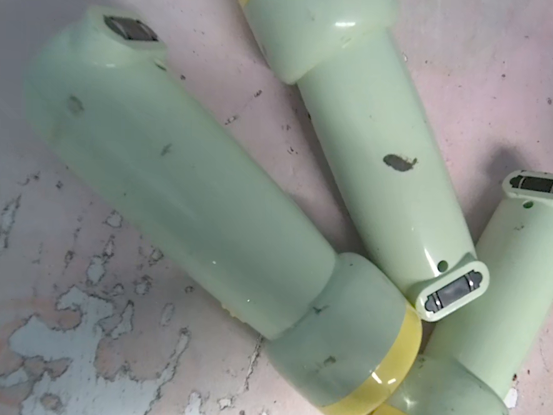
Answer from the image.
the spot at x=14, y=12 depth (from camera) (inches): 5.5
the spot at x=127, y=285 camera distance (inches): 5.5
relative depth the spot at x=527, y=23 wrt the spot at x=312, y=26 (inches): 2.7
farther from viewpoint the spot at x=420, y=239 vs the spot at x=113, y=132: spot at x=420, y=239
